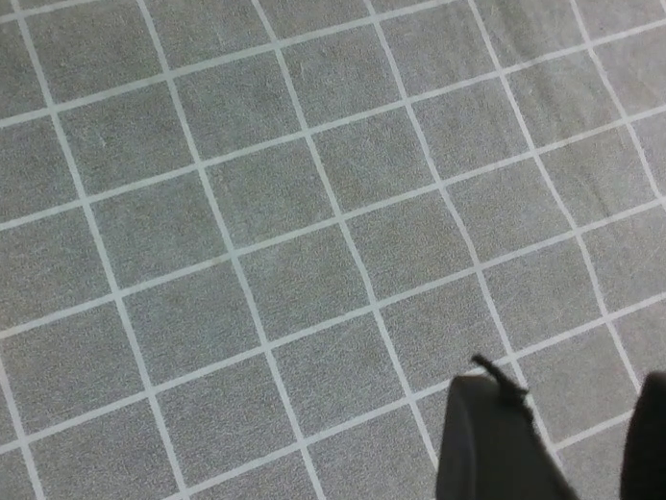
> Please report the distance between the lens and the point at [105, 437]. Round it.
12 inches
> Please report the distance between the lens and the point at [415, 405]. Round it.
14 inches
> Please report the distance between the lens and the point at [264, 239]. Round it.
14 inches
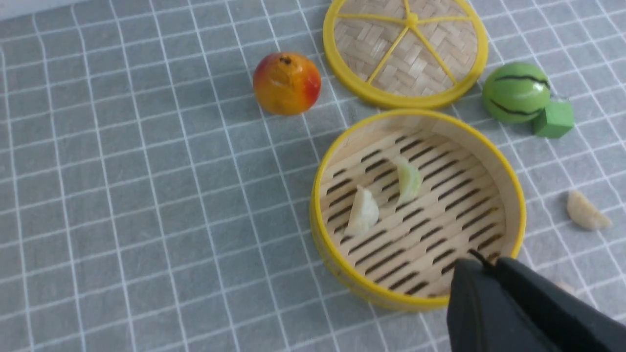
> Please report the distance between the lens and the striped green toy melon at [516, 92]. Round it.
21 inches
> Please report the distance between the lens and the point at [79, 42]. Round it.
23 inches
> Please report the distance between the lens and the point at [462, 177]. Round it.
20 inches
